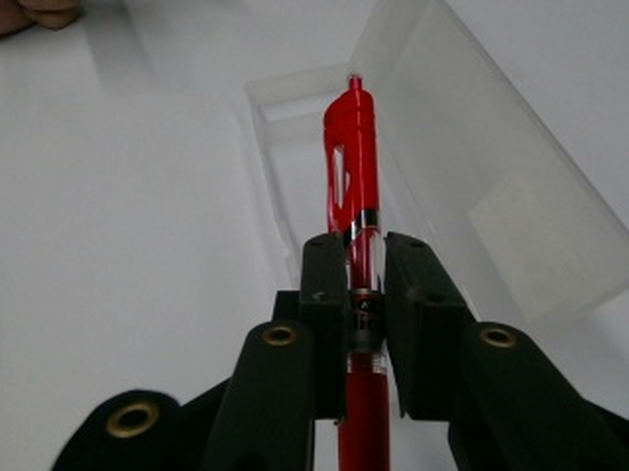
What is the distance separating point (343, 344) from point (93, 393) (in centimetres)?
17.2

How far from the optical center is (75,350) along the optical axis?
0.209 metres

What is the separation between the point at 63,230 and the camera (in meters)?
0.250

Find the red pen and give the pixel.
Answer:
(356, 187)

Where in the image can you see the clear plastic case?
(482,159)

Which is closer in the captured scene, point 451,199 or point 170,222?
point 451,199

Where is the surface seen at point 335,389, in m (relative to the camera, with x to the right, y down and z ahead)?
(0.004, 0.027, 0.073)

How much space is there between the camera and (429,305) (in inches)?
2.73

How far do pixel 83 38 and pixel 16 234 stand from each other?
0.658 ft

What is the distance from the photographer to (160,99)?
30.9 cm

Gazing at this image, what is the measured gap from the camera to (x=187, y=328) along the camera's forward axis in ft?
0.692

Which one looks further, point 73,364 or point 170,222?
point 170,222

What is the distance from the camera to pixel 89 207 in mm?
258

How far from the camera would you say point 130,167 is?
0.274m

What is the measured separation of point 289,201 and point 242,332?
3.23 inches

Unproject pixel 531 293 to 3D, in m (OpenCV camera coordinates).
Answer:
(0.082, 0.022, 0.160)

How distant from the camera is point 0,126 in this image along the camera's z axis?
0.304 meters

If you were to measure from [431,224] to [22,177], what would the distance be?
256 mm

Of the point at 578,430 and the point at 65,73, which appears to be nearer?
the point at 578,430
